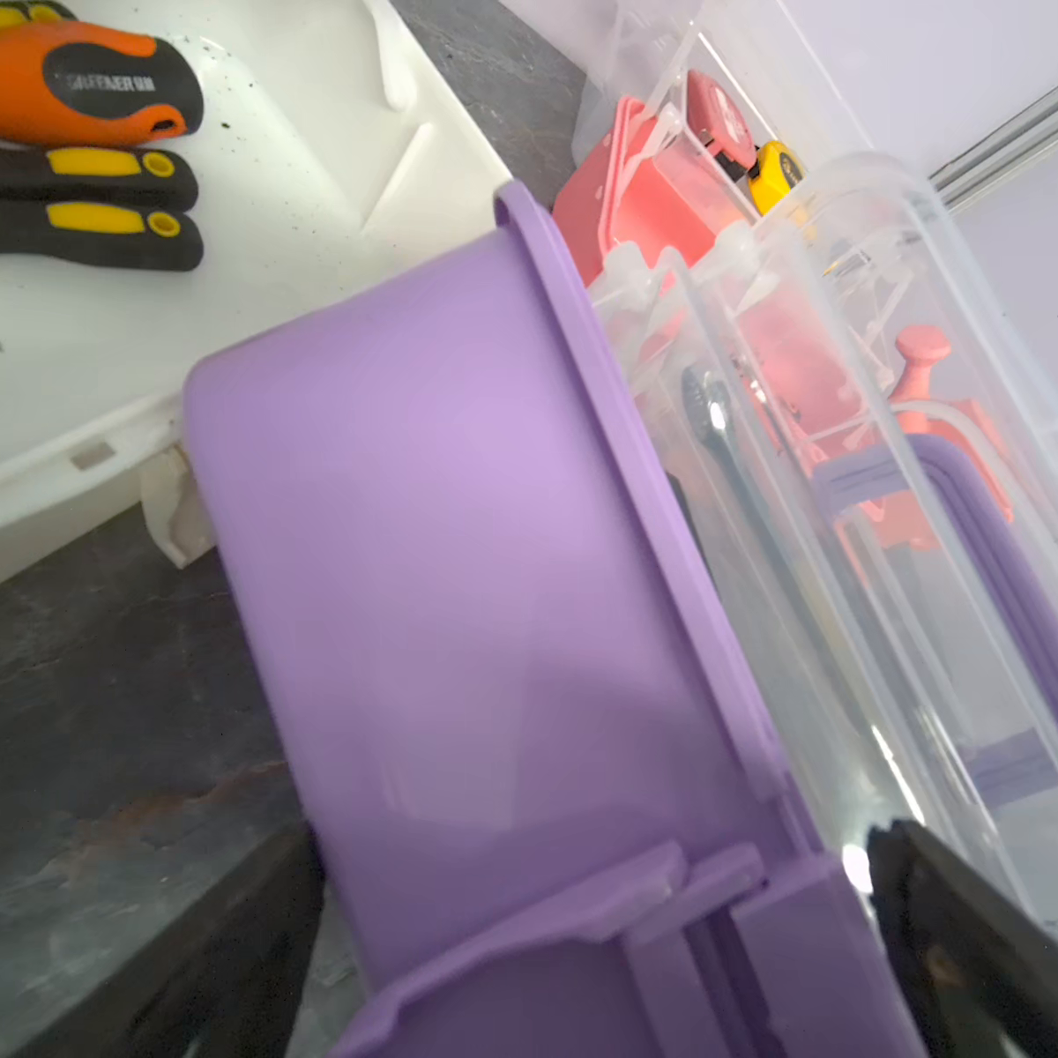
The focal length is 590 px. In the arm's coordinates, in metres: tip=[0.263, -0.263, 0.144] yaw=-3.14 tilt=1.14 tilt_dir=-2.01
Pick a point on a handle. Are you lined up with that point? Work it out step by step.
Handle: at (93, 233)
Where the gripper would land, going straight down: (582, 857)
Gap right in the picture ≈ -0.102 m
Gap up in the picture ≈ 0.157 m
Picture right, in the arm's axes = (cos(yaw), sin(yaw)) = (cos(-3.14), sin(-3.14)) = (-1.000, -0.002)
Picture up, in the arm's axes = (-sin(yaw), cos(yaw)) = (0.002, -1.000)
Move = gap right · picture right + gap up · picture up = -0.102 · (-1.000, -0.002) + 0.157 · (0.002, -1.000) = (0.102, -0.157) m
Target = tip + move = (0.263, -0.263) + (0.102, -0.157) = (0.365, -0.420) m
Distance to move = √(0.102² + (-0.157)²) = 0.187 m
Lined up (within 0.02 m)? 0.187 ≥ 0.02, so no
